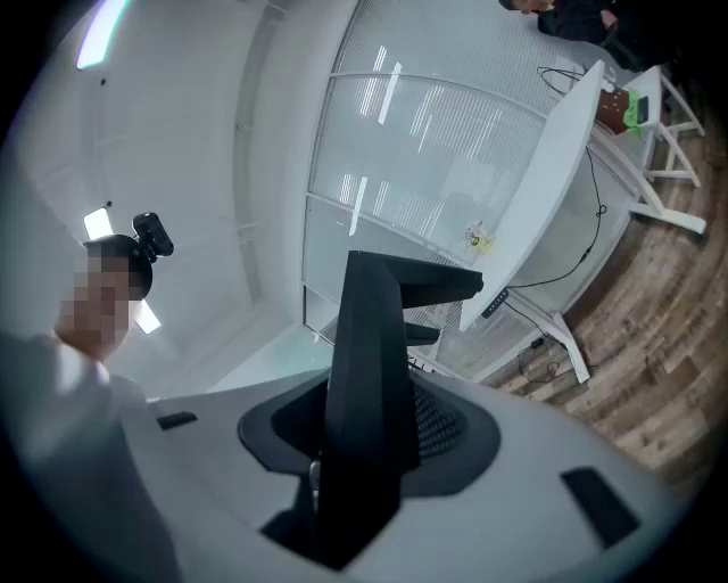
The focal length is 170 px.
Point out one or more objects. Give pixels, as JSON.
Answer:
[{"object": "telephone", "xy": [371, 341]}]

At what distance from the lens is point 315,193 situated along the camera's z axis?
4.636ft

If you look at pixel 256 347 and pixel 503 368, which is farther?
pixel 256 347

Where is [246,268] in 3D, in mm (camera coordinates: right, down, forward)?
(-1821, -308, 2301)

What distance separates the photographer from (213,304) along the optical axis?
206.2 centimetres

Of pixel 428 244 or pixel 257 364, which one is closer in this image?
pixel 428 244

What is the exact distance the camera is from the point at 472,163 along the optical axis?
79.1 centimetres

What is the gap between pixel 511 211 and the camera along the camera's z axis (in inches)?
29.34

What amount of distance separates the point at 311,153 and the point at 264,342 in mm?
2566

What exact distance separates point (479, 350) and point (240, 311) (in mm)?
3410

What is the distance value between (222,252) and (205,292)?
0.627m

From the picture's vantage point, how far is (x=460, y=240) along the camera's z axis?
103.1cm

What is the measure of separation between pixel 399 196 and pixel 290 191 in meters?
1.121

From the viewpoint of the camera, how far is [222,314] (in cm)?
227.6

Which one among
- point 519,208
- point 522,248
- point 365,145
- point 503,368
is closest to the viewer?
point 522,248

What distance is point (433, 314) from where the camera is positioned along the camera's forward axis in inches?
56.35

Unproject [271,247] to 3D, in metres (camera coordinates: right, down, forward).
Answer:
(-1.247, -0.535, 2.064)

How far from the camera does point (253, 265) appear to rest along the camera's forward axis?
2.384 metres
